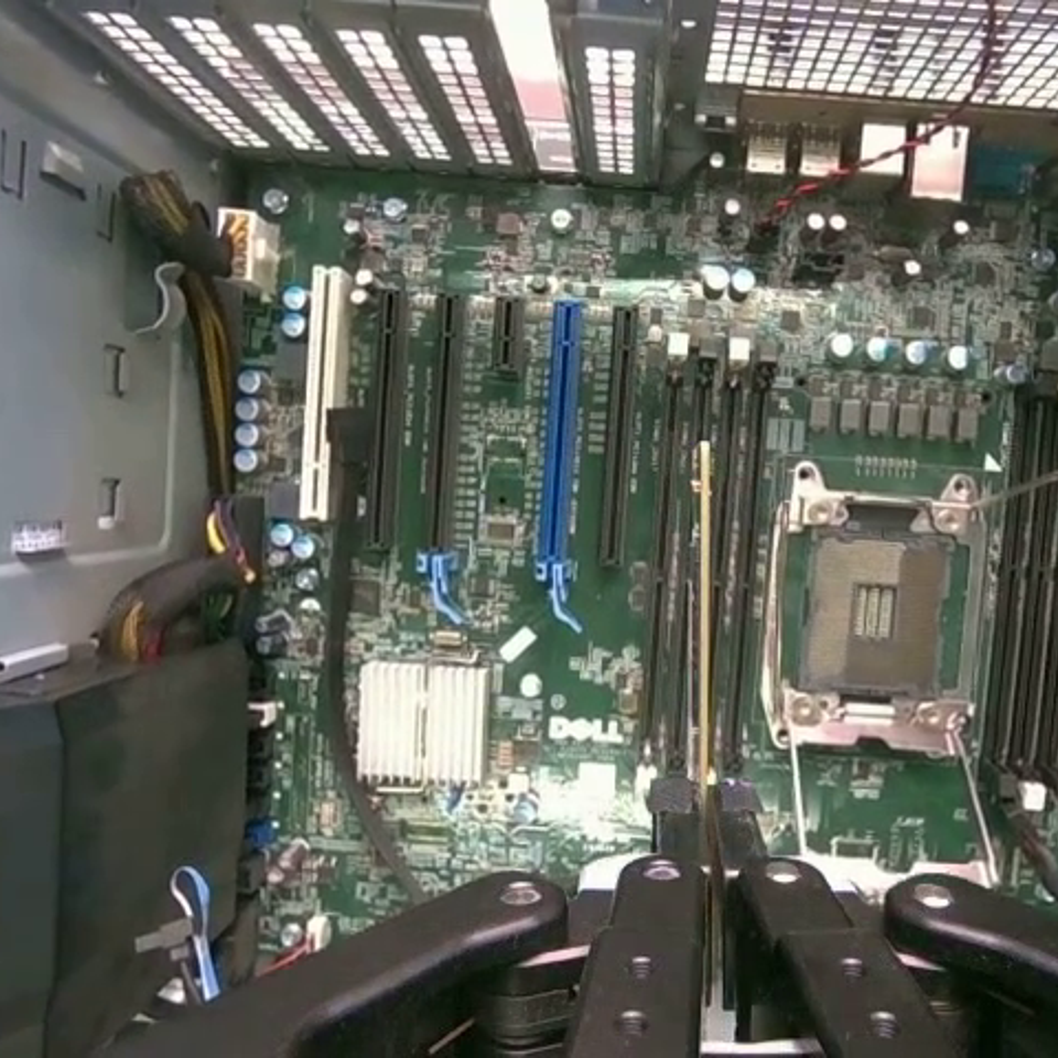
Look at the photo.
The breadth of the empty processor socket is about 8 cm.
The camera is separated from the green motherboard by 31 cm.
